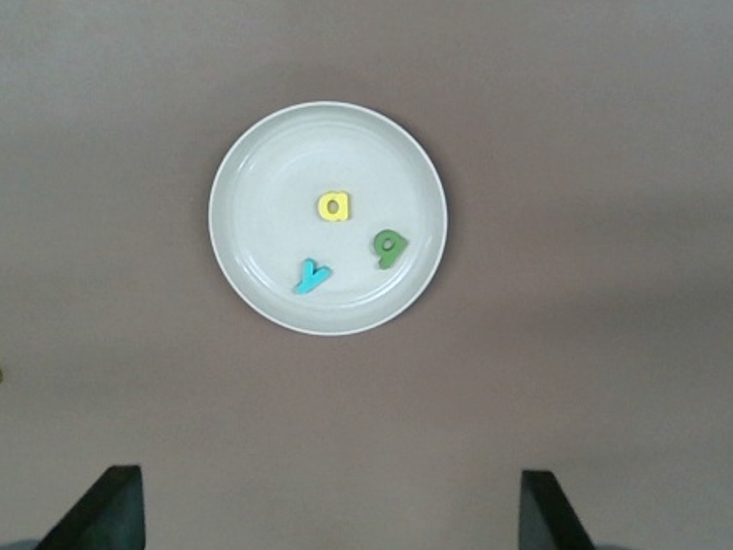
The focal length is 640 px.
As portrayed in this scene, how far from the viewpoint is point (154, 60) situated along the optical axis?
1.723 feet

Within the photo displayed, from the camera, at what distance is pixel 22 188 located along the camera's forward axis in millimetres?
560

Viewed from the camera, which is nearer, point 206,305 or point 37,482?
point 206,305

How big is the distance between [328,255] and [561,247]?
205mm

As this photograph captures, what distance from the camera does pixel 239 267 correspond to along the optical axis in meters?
0.557

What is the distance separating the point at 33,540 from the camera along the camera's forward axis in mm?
609

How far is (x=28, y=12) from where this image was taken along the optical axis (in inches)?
20.36

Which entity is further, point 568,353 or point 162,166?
point 568,353

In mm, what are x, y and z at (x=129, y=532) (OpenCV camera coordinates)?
(-53, 57, 145)

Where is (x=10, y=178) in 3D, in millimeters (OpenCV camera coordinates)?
(-310, -85, 558)

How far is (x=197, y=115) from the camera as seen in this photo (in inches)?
21.15

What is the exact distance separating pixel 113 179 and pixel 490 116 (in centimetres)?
32.8

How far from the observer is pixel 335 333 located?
56.5 centimetres

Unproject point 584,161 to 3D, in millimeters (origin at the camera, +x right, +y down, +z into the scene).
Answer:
(186, -97, 537)

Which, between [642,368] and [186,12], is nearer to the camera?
[186,12]

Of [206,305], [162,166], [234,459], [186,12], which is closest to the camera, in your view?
[186,12]

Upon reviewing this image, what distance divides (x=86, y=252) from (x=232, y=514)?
0.968 ft

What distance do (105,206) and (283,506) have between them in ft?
1.103

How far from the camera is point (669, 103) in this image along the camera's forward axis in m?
0.521

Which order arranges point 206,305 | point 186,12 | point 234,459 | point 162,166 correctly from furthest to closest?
1. point 234,459
2. point 206,305
3. point 162,166
4. point 186,12

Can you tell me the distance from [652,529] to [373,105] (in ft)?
1.634

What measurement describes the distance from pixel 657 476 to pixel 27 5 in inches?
27.81

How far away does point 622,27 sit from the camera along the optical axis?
504mm
